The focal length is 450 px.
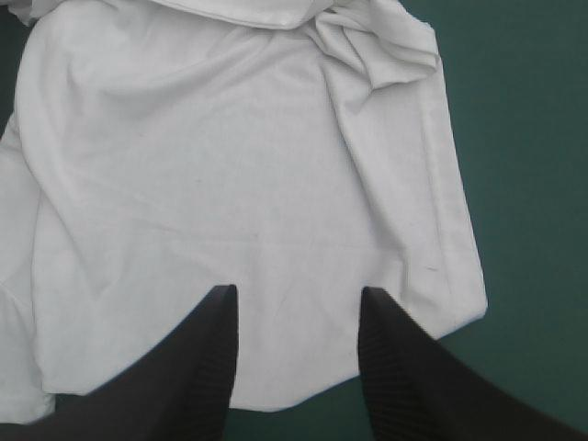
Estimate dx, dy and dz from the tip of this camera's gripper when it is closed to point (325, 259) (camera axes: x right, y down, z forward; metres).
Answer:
(0.023, 0.014, 0.220)

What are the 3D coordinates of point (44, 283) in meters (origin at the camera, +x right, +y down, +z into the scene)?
(-0.207, 0.070, 0.381)

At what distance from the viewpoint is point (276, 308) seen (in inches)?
13.46

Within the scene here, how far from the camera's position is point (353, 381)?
331 mm

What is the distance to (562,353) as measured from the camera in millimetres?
310

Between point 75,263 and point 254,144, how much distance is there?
0.585ft

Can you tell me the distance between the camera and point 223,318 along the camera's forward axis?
0.331ft

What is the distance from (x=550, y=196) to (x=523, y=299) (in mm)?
77

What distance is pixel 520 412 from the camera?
0.219 feet

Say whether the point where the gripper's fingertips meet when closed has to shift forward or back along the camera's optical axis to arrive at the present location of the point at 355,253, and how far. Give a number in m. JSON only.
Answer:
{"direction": "forward", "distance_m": 0.218}

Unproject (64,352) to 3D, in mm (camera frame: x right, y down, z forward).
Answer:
(-183, 123, 367)

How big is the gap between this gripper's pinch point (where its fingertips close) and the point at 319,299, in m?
0.214

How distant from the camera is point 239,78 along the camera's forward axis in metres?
0.382

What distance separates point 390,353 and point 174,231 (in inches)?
11.94

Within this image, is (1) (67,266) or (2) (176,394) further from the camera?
(1) (67,266)

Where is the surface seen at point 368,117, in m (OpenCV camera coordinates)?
(0.060, -0.065, 0.361)

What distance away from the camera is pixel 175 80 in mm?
392

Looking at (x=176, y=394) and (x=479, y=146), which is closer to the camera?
(x=176, y=394)

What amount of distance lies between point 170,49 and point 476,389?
388mm

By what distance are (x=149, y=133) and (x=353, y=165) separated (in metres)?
0.177

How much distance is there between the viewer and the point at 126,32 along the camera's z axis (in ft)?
1.336

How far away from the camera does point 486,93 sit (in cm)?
34.7

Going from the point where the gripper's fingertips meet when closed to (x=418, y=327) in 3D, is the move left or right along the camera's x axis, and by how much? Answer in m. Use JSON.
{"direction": "right", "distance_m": 0.025}

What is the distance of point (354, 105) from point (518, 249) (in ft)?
0.531
